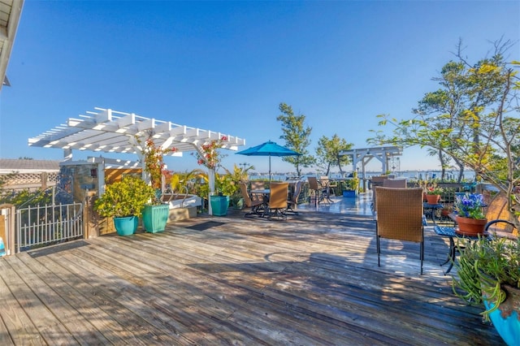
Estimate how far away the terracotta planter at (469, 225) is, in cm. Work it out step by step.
Endpoints: (455, 219), (486, 223)
Real span ≈ 36.8 cm
Apparent span = √((486 − 455)² + (223 − 219)²) = 31 px
Focal length ≈ 210 px
Depth = focal length × real span / apparent span = 210 × 36.8 / 31 = 249.3 cm
